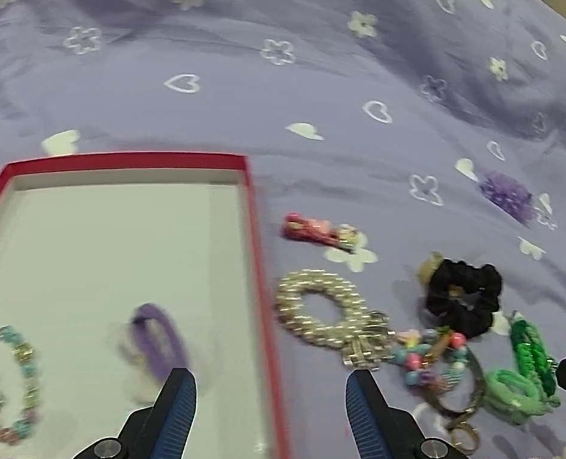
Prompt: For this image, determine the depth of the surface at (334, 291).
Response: 9.8in

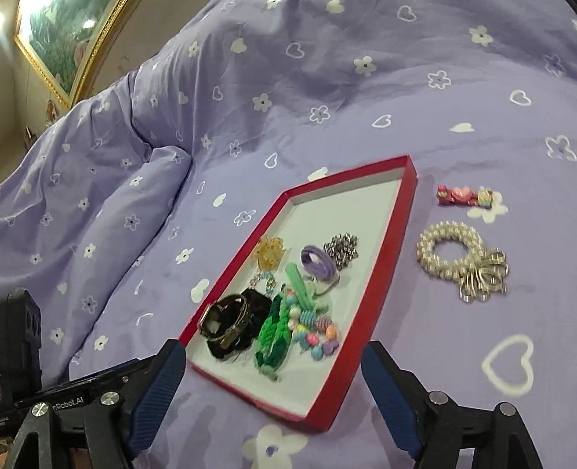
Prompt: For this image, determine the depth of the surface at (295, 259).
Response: 12.3in

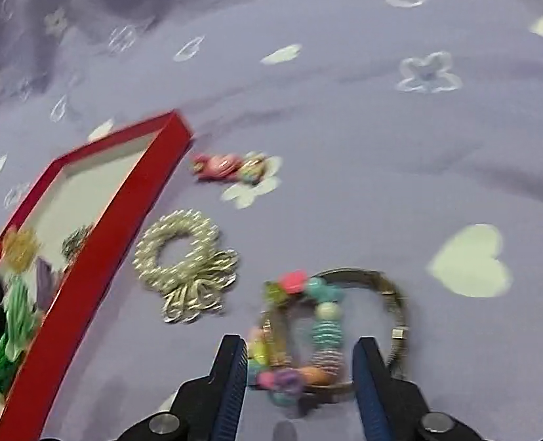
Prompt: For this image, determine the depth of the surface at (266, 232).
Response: 9.0in

